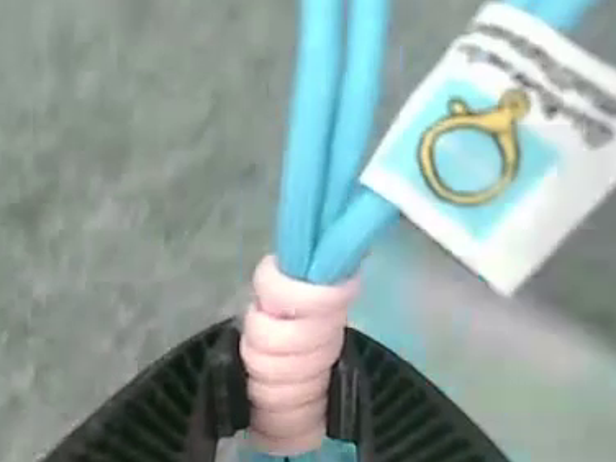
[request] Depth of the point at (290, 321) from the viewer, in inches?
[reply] 4.8in
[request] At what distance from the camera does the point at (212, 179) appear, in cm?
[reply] 25.6cm
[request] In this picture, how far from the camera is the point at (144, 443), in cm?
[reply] 10.0cm
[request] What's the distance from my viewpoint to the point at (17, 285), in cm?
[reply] 24.5cm
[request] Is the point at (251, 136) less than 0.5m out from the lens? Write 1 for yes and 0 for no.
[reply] 1
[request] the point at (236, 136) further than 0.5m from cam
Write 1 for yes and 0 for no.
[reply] 0
